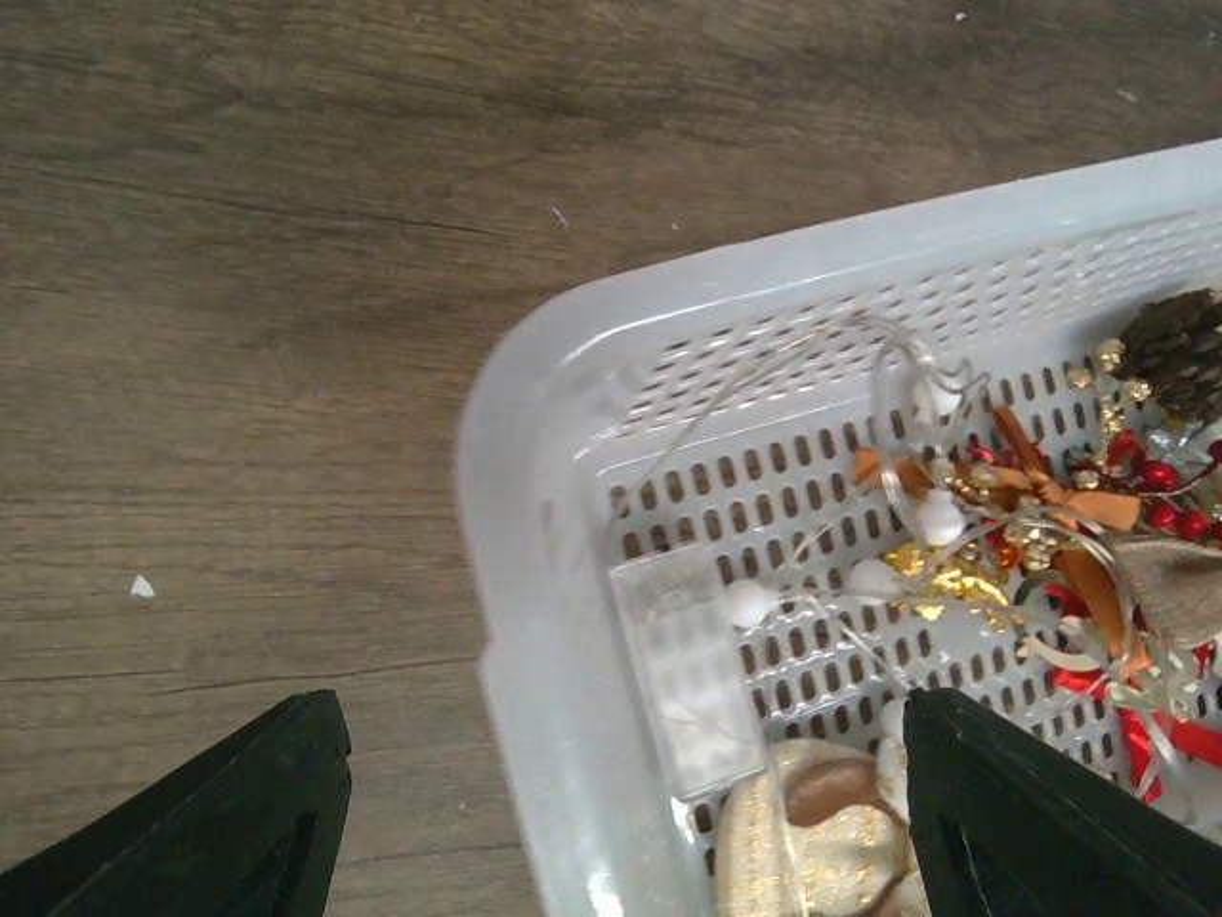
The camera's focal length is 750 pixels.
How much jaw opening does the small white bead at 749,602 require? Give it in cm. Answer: Something like 1.6cm.
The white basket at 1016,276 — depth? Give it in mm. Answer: About 193mm.
